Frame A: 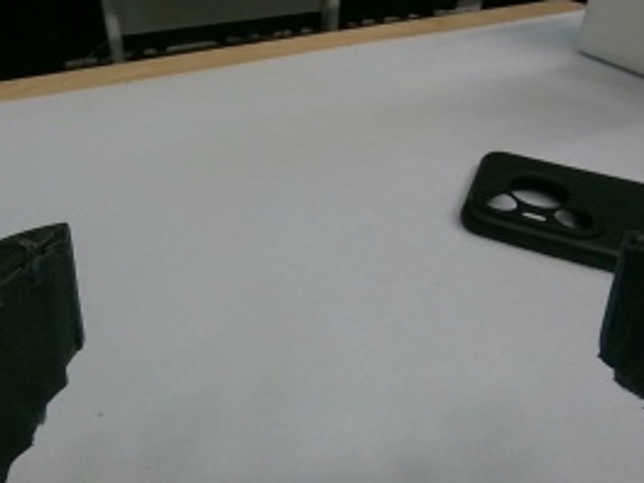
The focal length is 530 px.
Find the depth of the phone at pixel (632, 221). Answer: Close to 26.5 cm.
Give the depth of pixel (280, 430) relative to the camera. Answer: Around 17.7 cm.
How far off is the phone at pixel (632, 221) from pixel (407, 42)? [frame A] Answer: Somewhere around 29.4 cm.
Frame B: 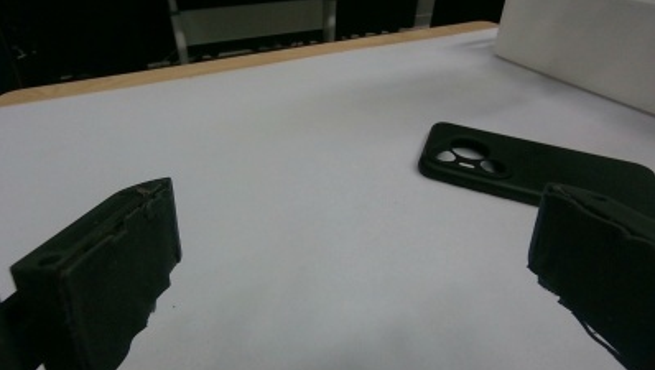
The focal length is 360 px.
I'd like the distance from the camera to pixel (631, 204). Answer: It's about 23.5 cm away.
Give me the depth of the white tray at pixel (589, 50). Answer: The depth is 38.0 cm.
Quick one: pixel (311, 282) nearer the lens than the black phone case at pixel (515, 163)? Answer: Yes.
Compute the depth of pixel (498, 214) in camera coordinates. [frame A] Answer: I'd say 26.3 cm.
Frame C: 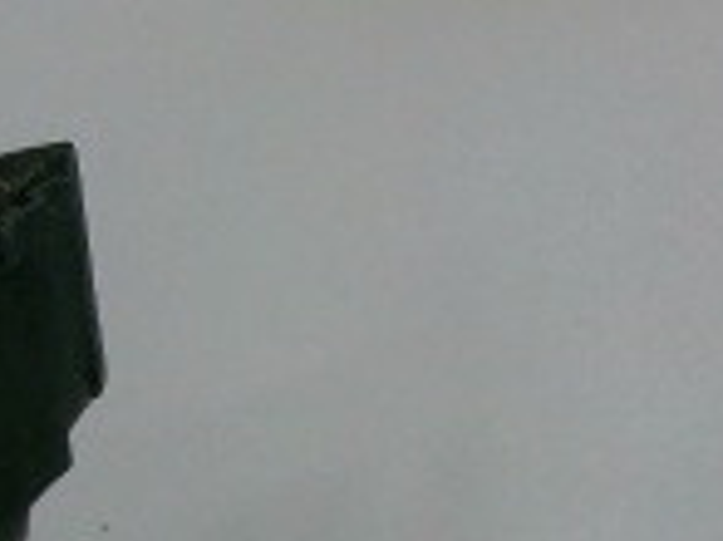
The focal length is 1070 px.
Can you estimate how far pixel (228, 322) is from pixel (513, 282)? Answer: approx 5.9 cm
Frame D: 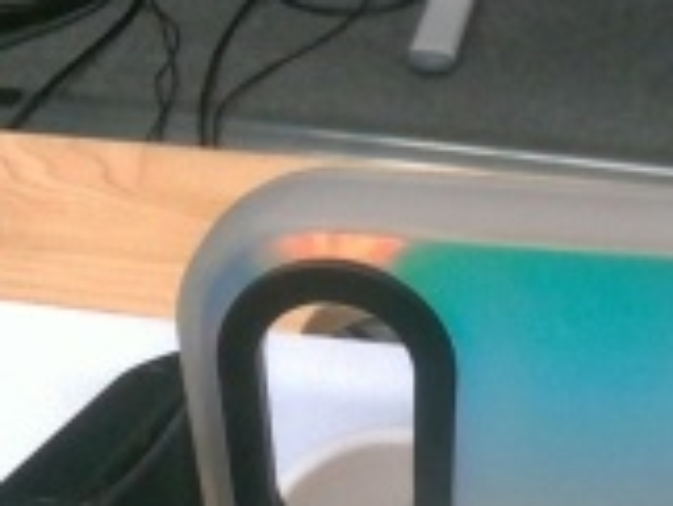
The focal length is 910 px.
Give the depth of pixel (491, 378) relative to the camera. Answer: Maybe 6.7 cm.
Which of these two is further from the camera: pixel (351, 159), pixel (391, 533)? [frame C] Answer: Pixel (351, 159) is the more distant one.
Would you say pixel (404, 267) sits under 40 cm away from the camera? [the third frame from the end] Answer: Yes.
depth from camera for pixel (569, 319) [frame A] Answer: Estimated at 22.4 cm.
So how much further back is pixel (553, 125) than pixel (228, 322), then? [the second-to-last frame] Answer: by 4.2 cm
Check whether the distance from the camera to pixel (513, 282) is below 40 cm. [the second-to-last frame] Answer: Yes.
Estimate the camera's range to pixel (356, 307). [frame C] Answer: 22.3 cm.
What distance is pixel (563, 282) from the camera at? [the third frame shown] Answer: 22.4 cm, roughly.
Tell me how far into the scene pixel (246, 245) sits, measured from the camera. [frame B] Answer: It's roughly 20.6 cm from the lens.
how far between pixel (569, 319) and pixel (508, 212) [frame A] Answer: Close to 6.3 cm.
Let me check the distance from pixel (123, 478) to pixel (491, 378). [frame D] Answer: About 2.9 cm.
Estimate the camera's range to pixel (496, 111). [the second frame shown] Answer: That's 35.3 cm.
